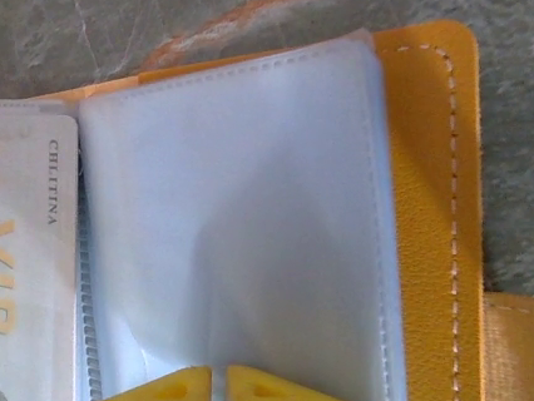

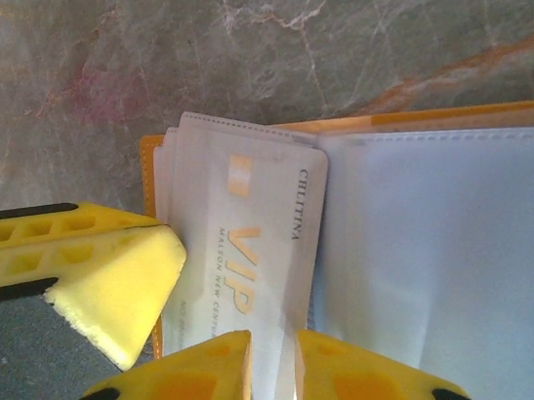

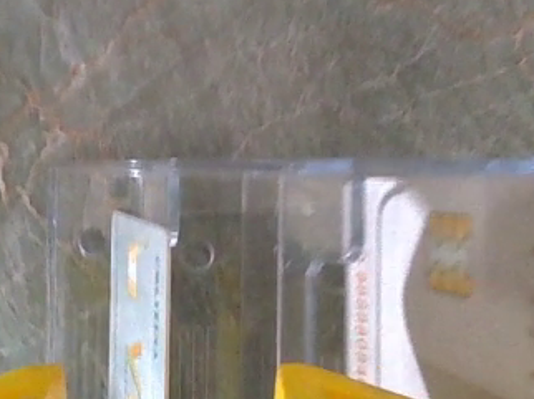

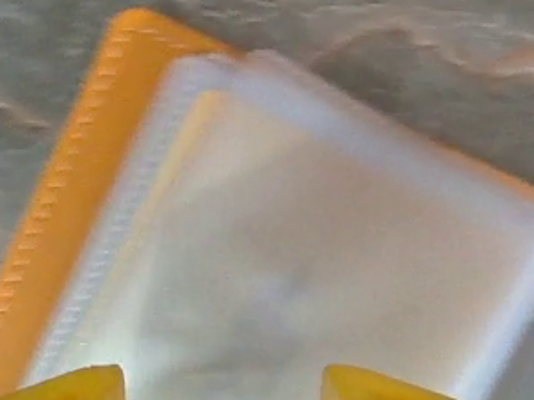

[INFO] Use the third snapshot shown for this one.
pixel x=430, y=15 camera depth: 16.8 centimeters
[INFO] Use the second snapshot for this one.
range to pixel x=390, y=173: 7.6 centimeters
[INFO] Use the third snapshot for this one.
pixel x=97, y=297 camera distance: 15.8 centimeters
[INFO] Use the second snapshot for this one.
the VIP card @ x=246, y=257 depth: 10.7 centimeters
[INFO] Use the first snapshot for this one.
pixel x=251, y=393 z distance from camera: 7.8 centimeters
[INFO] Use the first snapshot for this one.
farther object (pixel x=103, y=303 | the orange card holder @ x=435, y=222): pixel x=103, y=303
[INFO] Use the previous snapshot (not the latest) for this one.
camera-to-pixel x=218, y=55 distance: 16.0 centimeters
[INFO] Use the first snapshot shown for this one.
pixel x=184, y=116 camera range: 8.4 centimeters
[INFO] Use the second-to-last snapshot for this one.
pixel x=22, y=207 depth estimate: 15.5 centimeters
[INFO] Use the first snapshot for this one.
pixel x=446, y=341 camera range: 7.8 centimeters
